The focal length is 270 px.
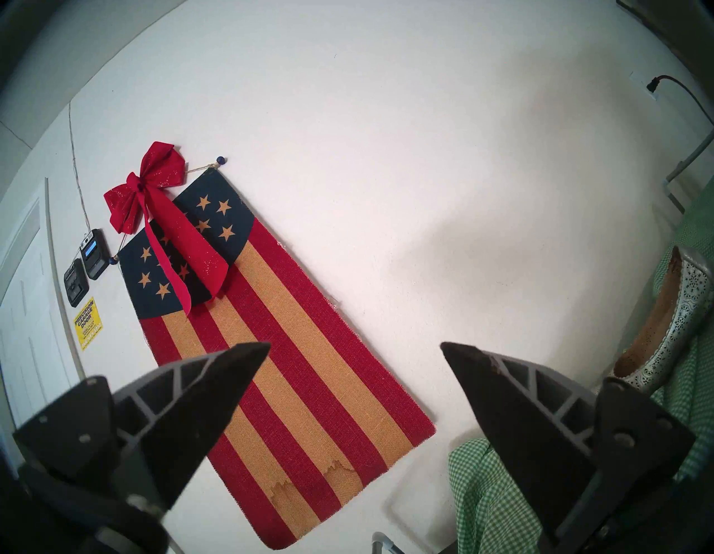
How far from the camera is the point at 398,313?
466 millimetres

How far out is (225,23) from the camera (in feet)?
2.718

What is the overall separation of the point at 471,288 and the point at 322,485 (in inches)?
16.07

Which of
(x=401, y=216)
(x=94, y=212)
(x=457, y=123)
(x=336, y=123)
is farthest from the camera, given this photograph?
(x=94, y=212)

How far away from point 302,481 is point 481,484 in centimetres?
27.5

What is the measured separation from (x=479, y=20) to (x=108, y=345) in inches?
51.74

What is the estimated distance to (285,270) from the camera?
50.9cm

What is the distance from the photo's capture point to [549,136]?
0.518m

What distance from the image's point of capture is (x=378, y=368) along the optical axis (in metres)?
0.437

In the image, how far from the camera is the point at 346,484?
392 mm

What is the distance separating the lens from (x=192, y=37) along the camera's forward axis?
842mm

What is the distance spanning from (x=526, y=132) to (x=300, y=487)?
31.64 inches

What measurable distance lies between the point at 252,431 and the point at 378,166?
1.817 ft

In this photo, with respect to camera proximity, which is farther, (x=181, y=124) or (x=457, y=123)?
(x=181, y=124)

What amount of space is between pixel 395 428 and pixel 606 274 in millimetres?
463

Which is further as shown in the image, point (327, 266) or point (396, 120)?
point (396, 120)

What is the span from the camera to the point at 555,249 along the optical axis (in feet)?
1.495

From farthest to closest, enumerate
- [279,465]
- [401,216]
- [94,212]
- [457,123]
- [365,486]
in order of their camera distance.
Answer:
[94,212], [457,123], [401,216], [279,465], [365,486]

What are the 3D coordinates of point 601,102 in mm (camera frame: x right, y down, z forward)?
(627, -440, 527)

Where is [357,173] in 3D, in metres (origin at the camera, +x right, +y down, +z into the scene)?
(0.005, -0.211, 0.554)

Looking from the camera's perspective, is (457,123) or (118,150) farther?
(118,150)

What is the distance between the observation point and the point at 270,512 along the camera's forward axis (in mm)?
377

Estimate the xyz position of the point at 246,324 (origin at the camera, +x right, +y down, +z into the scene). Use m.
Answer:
(-0.200, 0.090, 0.489)
